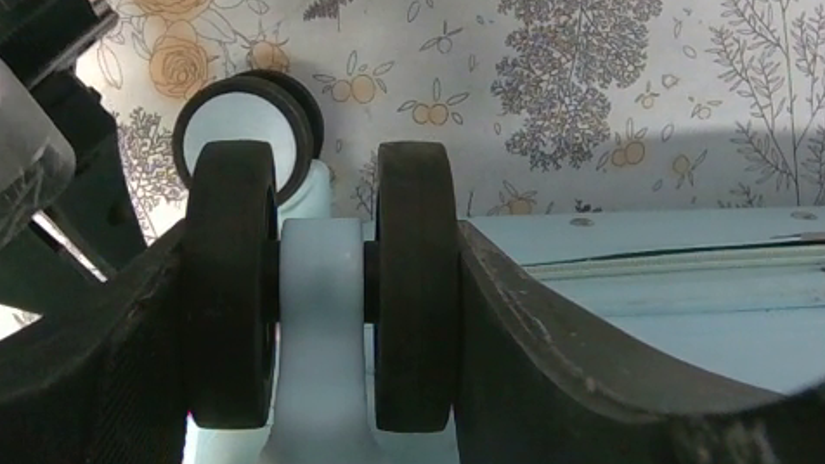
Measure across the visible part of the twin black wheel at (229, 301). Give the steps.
Physical size ≈ 5.1 cm
Edge pixels: (229, 141), (229, 428)
Size in the image = 428 − 141 = 287 px
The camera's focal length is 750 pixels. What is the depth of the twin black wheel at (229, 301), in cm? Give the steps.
Depth = focal length × physical size / size in the image = 750 × 5.1 / 287 = 13.3 cm
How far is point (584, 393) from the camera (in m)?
0.065
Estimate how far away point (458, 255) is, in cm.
12.3
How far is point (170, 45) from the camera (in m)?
0.333
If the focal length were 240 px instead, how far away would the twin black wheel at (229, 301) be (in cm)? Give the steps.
Depth = focal length × physical size / size in the image = 240 × 5.1 / 287 = 4.3 cm
